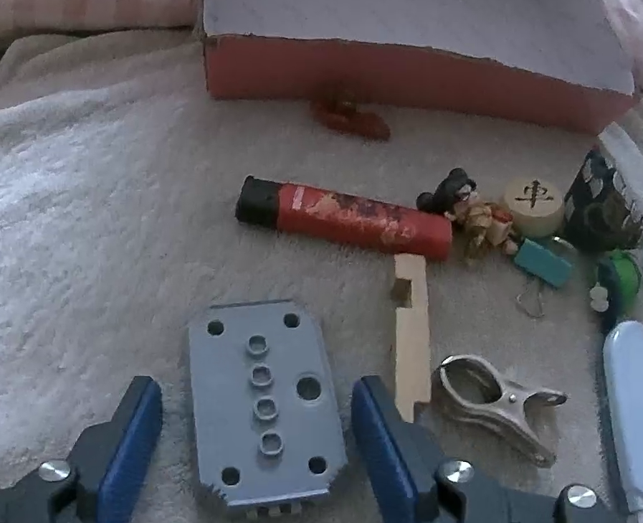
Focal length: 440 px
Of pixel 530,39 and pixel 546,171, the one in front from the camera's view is pixel 546,171.
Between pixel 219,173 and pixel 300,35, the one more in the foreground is pixel 219,173.
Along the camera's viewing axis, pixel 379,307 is 0.152 m out.
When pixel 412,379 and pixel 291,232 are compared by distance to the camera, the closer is pixel 412,379.
